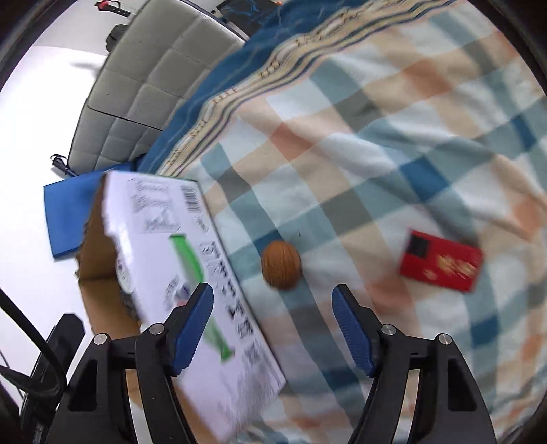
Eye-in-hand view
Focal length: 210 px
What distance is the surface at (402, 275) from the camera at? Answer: 126 mm
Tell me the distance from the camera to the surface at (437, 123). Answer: 96 mm
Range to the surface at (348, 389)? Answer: 148 mm
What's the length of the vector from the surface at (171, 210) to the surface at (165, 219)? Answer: 11 mm
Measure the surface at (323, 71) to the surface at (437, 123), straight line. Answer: 94 mm
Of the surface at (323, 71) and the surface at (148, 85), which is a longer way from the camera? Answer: The surface at (148, 85)
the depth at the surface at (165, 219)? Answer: 149 mm
